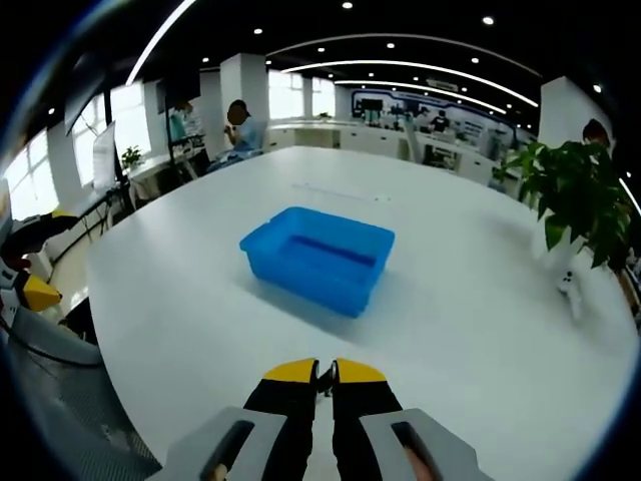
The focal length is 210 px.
Operator: Which is nearer in depth, the spot at (451, 94) or the spot at (417, 93)?
Robot: The spot at (451, 94).
Operator: Please tell me the depth of the spot at (201, 358) as seen from the camera.
Robot: 17.8 cm.
Operator: Based on this photo, what's the distance between the spot at (252, 325) and the spot at (165, 301)?
Robot: 14.5 cm.
Operator: closer to camera: the spot at (256, 370) or the spot at (252, 325)?
Robot: The spot at (256, 370).
Operator: The spot at (165, 301) — depth?
Robot: 23.3 cm.
Operator: Please tell me the depth of the spot at (294, 107) as seen from the camera.
Robot: 486.3 cm.
